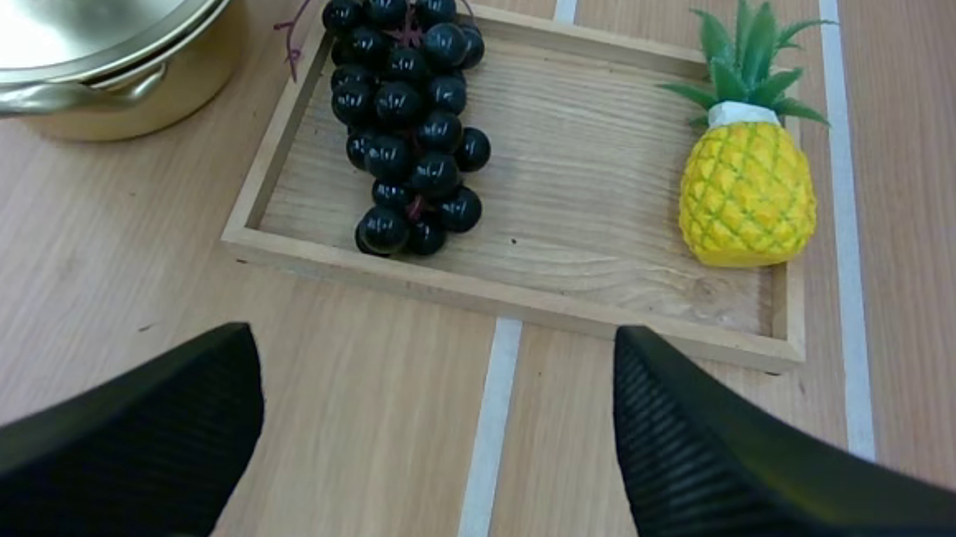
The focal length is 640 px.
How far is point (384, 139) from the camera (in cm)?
27.0
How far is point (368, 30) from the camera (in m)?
0.307
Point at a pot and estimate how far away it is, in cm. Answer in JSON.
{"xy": [114, 38], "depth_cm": 26.4}
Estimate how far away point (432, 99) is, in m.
0.287
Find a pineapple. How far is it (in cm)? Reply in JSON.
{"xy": [747, 198], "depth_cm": 26.3}
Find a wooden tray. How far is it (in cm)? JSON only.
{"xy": [576, 249], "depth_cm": 30.7}
